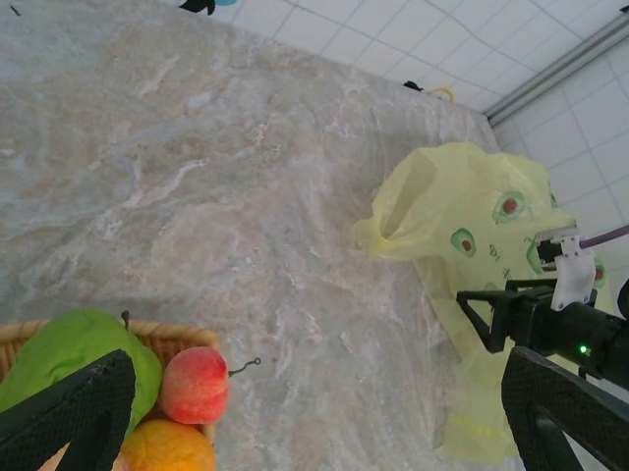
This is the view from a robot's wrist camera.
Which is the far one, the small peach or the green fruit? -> the small peach
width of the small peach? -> 3.7 centimetres
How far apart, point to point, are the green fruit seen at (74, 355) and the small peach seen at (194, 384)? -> 6.3 centimetres
